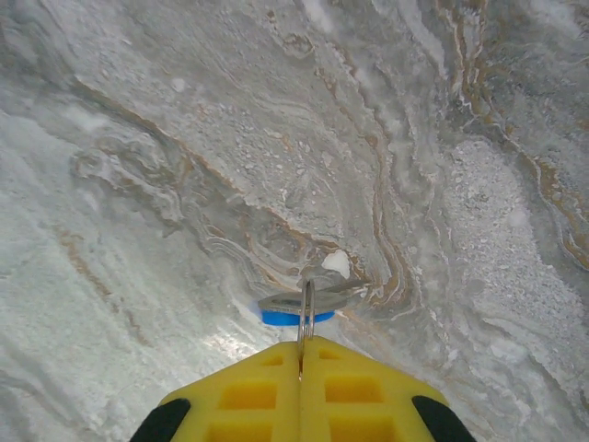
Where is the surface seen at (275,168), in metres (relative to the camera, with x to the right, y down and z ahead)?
(-0.015, -0.039, 0.265)

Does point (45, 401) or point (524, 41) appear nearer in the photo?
point (524, 41)

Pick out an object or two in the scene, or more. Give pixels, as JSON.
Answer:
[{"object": "thin metal keyring", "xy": [306, 312]}]

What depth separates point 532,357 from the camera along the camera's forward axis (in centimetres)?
24.9

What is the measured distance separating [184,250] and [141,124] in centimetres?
10.3

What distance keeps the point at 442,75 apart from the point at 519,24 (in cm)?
5.8

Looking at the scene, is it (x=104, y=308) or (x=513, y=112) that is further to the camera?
(x=104, y=308)

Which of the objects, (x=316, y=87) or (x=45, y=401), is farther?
(x=45, y=401)

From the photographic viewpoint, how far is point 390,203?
0.256 meters

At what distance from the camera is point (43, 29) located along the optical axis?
0.283 meters

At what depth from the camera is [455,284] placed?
0.253m

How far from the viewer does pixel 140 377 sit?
28.8cm

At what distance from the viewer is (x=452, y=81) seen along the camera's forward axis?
246 mm

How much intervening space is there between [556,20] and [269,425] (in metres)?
0.300

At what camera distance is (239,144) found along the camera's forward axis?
0.267 meters

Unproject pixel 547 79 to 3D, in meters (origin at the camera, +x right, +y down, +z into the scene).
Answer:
(0.168, -0.095, 0.238)

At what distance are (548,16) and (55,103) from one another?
366 mm

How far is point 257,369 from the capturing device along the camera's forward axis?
7.4cm
